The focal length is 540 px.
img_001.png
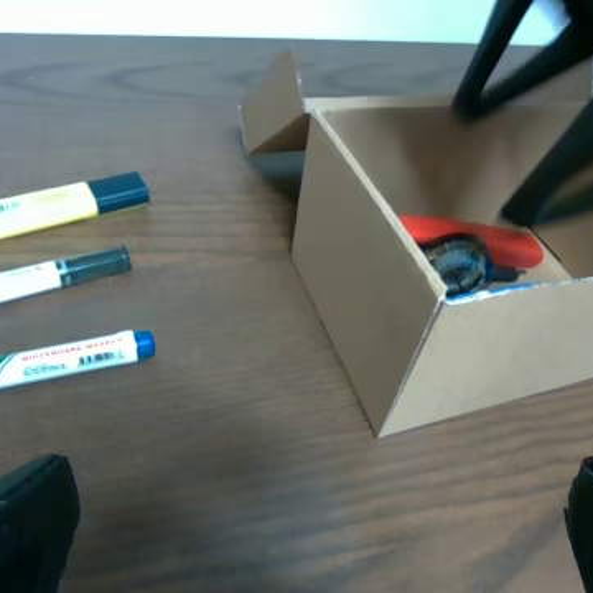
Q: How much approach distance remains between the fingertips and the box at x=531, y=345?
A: About 0.131m.
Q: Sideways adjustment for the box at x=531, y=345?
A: 0.094m right.
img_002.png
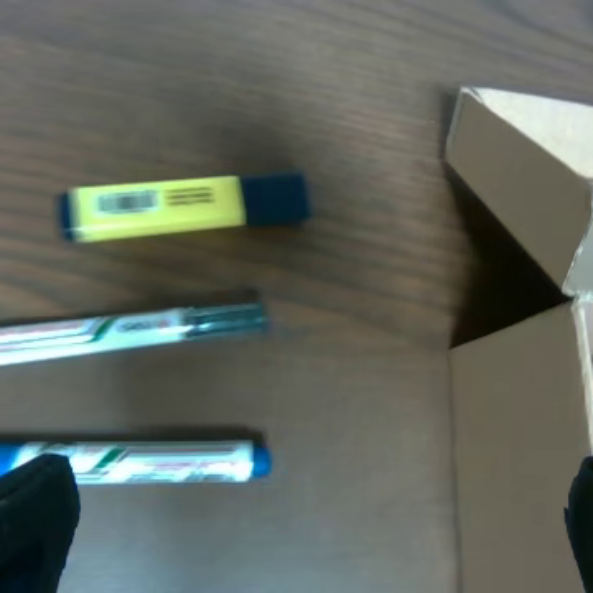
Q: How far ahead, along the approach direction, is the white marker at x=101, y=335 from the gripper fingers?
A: About 0.124m.
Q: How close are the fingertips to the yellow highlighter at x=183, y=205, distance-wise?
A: About 0.181m.
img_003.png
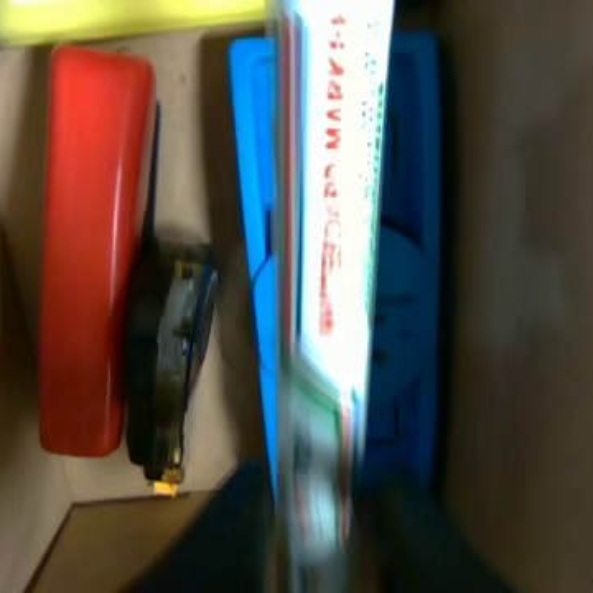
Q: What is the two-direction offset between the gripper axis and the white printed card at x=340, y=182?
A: 0.004m right, 0.056m up.
